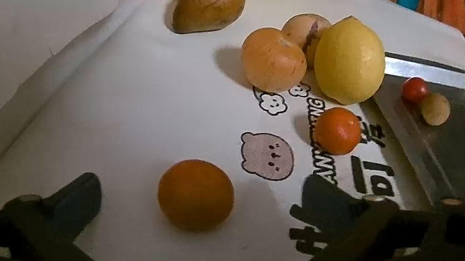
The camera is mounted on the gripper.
width of the orange? 0.033 m
I'd like the distance from the camera to the orange. 0.145 m
